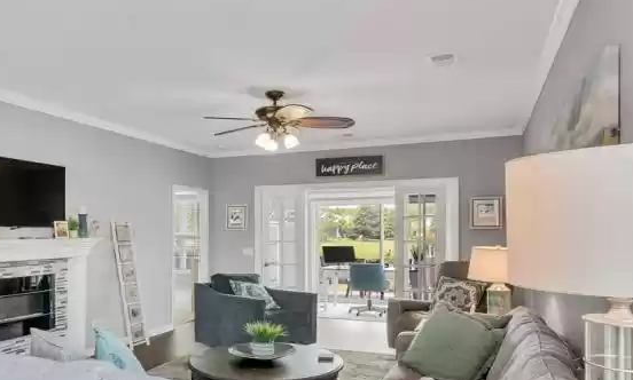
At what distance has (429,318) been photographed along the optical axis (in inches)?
141

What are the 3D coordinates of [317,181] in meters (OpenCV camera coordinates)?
(-0.01, -0.11, 7.52)

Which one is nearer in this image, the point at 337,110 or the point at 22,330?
the point at 22,330

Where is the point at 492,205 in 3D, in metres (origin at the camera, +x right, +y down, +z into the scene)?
(2.04, 0.19, 6.78)

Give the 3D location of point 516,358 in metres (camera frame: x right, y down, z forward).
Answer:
(0.91, 0.78, 2.61)

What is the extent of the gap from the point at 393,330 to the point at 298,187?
9.27ft

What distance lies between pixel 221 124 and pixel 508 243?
495cm

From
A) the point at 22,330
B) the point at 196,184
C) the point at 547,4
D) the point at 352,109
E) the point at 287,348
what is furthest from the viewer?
the point at 196,184

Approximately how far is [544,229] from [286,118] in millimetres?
3542

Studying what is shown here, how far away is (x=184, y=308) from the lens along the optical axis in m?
7.34

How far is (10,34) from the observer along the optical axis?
10.3 ft

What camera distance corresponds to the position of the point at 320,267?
9317 millimetres

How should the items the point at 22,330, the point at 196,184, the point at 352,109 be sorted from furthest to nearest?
1. the point at 196,184
2. the point at 352,109
3. the point at 22,330

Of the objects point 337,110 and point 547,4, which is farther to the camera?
point 337,110

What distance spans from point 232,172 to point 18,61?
173 inches

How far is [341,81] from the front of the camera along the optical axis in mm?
4368

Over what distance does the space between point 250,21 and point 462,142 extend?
4427 millimetres

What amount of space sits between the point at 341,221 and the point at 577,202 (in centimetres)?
1044

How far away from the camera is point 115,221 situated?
582 cm

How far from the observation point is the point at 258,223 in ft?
25.3

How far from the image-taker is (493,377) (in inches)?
116

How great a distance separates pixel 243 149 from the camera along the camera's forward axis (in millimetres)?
7610
